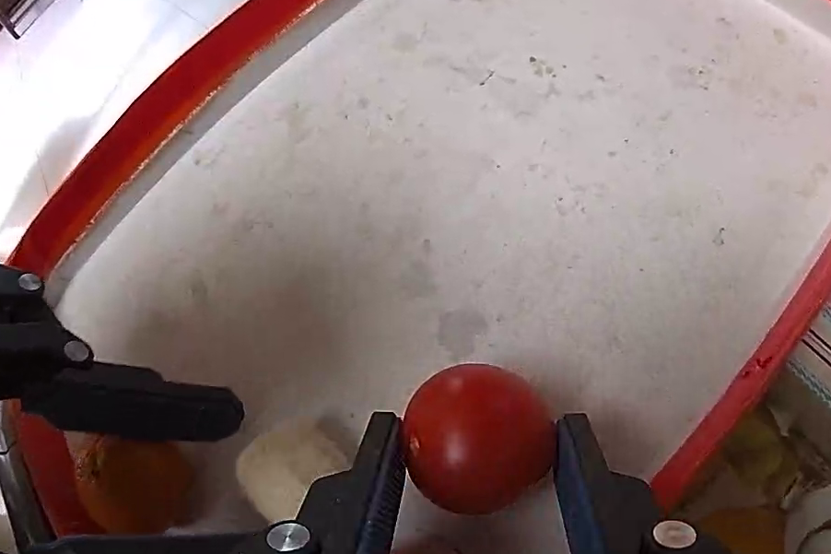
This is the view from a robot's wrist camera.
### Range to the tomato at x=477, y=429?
0.10 metres.

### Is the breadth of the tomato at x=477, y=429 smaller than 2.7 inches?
Yes.

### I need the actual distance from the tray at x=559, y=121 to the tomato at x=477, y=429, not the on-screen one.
0.10 metres.

